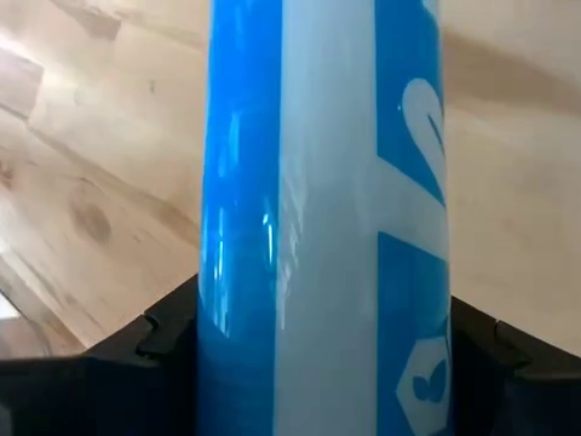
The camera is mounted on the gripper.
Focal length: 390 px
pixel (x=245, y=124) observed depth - 7.1 centimeters
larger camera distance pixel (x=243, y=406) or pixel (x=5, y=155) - Pixel (x=5, y=155)
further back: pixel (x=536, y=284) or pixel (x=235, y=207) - Pixel (x=536, y=284)
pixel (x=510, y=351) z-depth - 6.4 centimeters
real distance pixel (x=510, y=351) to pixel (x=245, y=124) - 5.9 centimeters
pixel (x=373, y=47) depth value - 7.3 centimeters
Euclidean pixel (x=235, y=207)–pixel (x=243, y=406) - 3.3 centimeters
